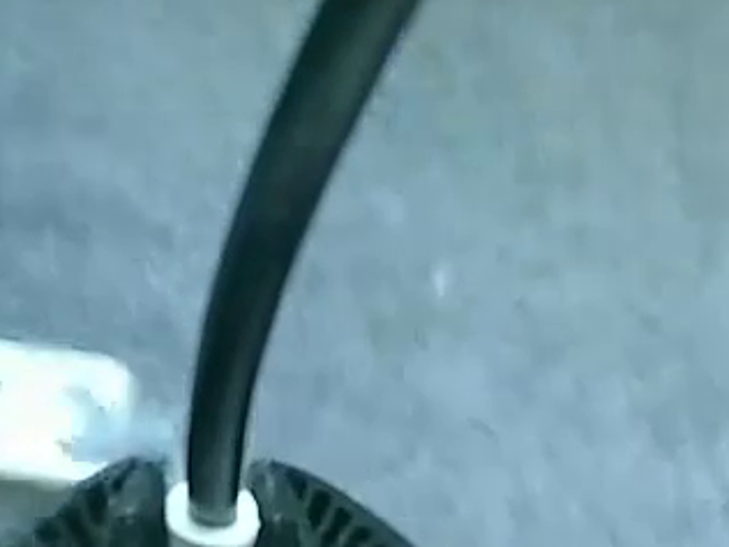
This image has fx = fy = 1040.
Input: If I drew a straight line from the surface at (181, 243) to the surface at (654, 298), how long would it be, in cm?
Output: 11.9 cm
Input: Given 20 cm, is the surface at (98, 171) nearer the camera than that? Yes or no?
Output: No
Input: Depth of the surface at (647, 130) from the viewer, in cm?
Output: 27.1 cm
Input: i need the depth for the surface at (199, 536)
[cm]
Output: 11.6 cm
Input: How far from the camera would you say the surface at (690, 446) is, in cm?
Output: 26.1 cm
Input: Where along the depth axis is the surface at (407, 289), counting from the camera, in cm?
Output: 26.0 cm
Input: please estimate depth for the surface at (181, 243)
[cm]
Output: 25.7 cm
Input: Tell me how far into the scene the surface at (654, 298) sits, measured from the camera. [cm]
Output: 26.6 cm
